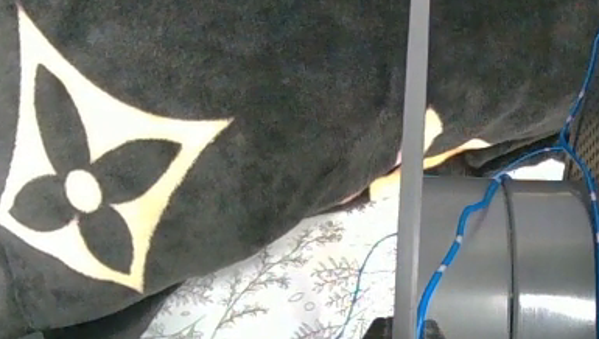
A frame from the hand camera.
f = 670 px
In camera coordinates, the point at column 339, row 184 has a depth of 40.6 centimetres.
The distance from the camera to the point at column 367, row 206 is 48.3 centimetres.
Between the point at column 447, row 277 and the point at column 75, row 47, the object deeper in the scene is the point at column 75, row 47.
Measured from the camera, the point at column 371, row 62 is 35.4 centimetres away.
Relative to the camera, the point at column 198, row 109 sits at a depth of 35.4 centimetres.
